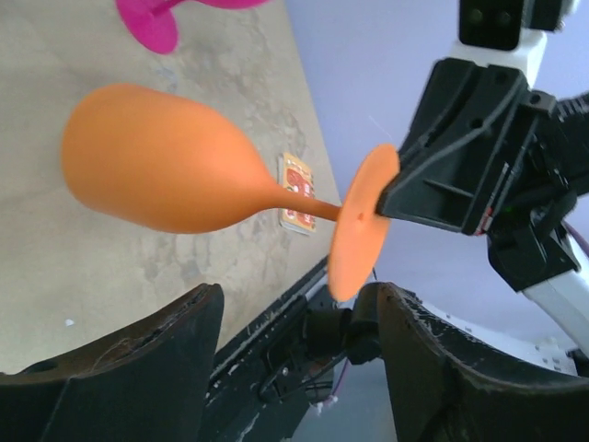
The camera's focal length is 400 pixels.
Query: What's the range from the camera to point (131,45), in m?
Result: About 0.38 m
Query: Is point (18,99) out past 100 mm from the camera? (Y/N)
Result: Y
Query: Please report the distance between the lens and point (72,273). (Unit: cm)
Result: About 30 cm
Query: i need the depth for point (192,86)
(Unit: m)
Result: About 0.45 m
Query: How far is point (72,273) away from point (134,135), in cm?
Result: About 15 cm
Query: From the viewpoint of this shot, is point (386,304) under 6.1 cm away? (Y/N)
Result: N
